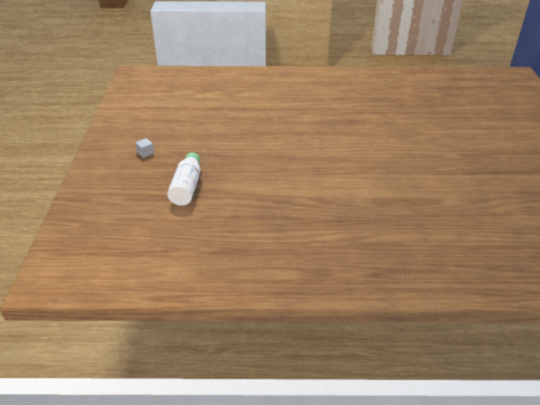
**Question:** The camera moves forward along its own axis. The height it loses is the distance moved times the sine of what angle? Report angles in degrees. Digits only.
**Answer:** 39

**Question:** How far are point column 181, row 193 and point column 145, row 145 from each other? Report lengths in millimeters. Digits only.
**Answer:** 193

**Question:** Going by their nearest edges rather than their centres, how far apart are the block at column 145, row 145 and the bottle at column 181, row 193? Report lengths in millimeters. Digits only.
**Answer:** 92

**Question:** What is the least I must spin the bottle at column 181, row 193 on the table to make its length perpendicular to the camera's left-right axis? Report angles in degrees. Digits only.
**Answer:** 6

